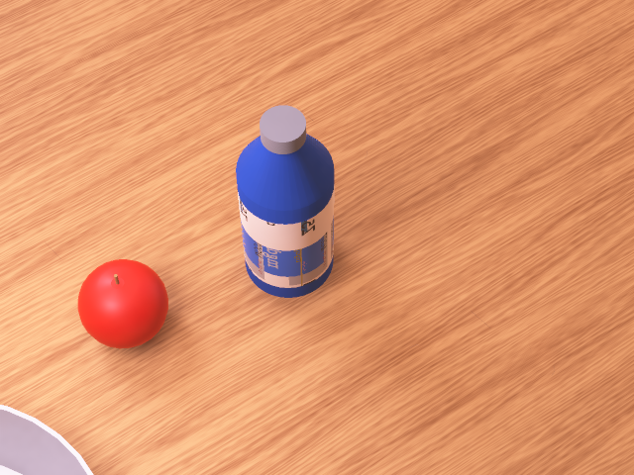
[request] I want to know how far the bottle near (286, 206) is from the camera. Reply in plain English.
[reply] 84.8 cm from the camera.
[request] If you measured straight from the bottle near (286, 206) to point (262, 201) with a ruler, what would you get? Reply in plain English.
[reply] roughly 1.7 cm
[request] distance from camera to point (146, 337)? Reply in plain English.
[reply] Its depth is about 90.2 cm.
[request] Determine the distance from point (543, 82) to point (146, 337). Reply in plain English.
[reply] Estimated: 39.6 cm.
